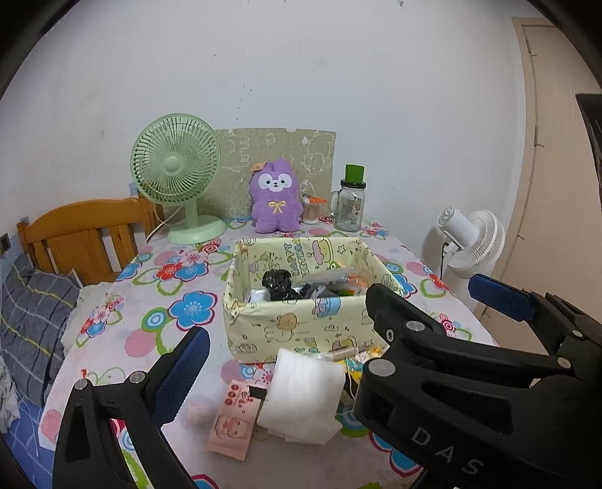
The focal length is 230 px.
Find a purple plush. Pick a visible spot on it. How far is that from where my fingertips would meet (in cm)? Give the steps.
Where the fingertips would meet: pixel (303, 323), depth ≈ 13.1 cm
Purple plush: pixel (274, 184), depth ≈ 59.5 cm
Forward = object depth − fingertip depth = 59.5 − 13.1 = 46.4 cm
Right of the fingertips ≈ -7.7 cm
Down from the fingertips ≈ -24.6 cm
Total distance = √(forward² + right² + down²) = √(46.4² + (-7.7)² + (-24.6)²) = 53.1 cm
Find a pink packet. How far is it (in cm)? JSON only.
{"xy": [230, 433], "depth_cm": 17.3}
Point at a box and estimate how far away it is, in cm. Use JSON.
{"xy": [306, 325], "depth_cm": 22.8}
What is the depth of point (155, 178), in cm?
40.7
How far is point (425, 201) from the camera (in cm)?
79.6
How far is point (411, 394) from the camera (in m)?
0.05
